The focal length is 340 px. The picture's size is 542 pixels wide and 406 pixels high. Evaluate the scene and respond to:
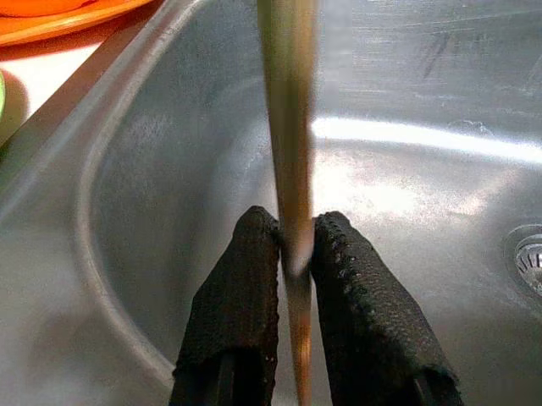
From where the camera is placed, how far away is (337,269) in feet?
0.242

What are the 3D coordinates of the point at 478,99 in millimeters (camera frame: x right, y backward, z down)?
(236, -379, -113)

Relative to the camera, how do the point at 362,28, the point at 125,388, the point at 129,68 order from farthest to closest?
the point at 362,28, the point at 129,68, the point at 125,388

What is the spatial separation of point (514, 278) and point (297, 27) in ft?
1.239

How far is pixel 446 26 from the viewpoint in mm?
330

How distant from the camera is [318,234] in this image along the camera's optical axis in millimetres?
88

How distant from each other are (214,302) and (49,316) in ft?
0.203

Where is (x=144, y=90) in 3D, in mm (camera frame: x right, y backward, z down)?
(-75, -203, -65)

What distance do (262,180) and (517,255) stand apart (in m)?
0.278

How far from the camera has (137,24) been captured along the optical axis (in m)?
0.222

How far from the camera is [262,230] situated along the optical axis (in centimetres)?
8.4

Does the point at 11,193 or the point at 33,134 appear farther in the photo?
the point at 33,134

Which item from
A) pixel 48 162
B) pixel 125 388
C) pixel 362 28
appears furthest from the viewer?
pixel 362 28

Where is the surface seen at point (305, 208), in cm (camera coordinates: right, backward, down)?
(0.9, -8.9, 0.2)

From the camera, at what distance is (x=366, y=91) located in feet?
1.270

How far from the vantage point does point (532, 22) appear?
31.7 centimetres

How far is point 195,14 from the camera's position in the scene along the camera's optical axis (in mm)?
263

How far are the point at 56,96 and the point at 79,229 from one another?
0.290ft

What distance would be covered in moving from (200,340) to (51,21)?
215 millimetres

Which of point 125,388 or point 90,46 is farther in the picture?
point 90,46

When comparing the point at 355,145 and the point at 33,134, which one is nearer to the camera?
the point at 33,134

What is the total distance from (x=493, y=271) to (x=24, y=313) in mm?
384

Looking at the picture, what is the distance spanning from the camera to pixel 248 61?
1.094ft
